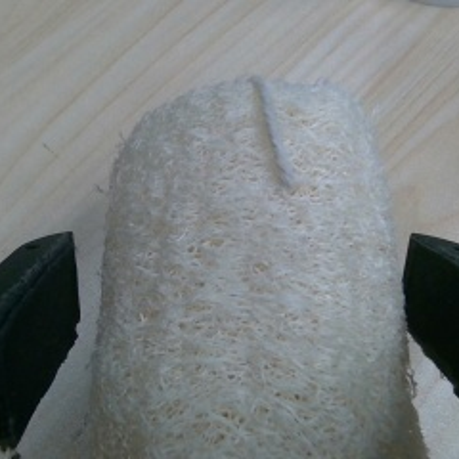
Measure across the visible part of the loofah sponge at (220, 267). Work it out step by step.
True size ~ 5.4 cm
Endpoints: (104, 267), (394, 267)
Apparent size = 394 - 104 = 290 px
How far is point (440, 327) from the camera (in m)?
0.08
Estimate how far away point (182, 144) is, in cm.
7.8
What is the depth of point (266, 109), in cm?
7.7
